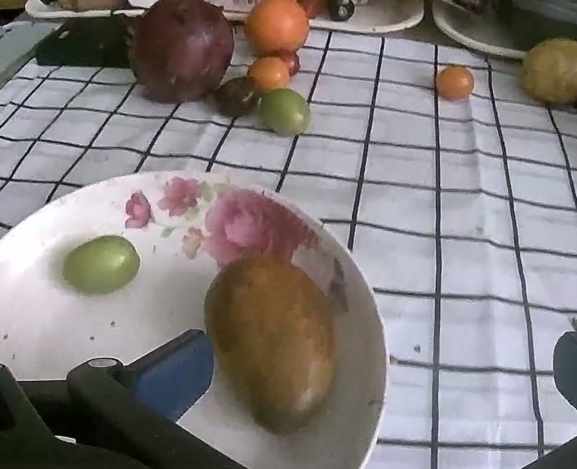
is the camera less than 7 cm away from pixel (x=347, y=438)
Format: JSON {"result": false}
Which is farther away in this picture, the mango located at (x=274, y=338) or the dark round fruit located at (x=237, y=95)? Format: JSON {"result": "dark round fruit"}
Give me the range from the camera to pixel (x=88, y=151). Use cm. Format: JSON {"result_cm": 33.3}
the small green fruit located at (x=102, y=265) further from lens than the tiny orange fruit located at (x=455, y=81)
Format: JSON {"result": false}
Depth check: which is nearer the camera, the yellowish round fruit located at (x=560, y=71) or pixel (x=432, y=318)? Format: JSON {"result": "pixel (x=432, y=318)"}
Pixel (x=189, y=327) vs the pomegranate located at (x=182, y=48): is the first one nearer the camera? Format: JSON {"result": true}
